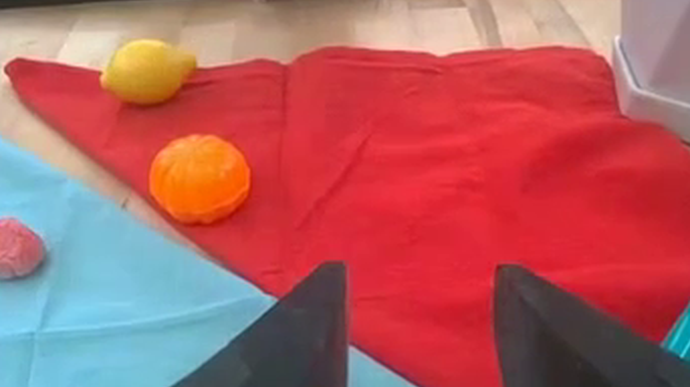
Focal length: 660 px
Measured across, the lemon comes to 5 cm.
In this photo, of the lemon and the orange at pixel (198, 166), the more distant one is the lemon.
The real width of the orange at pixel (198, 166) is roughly 5 cm.
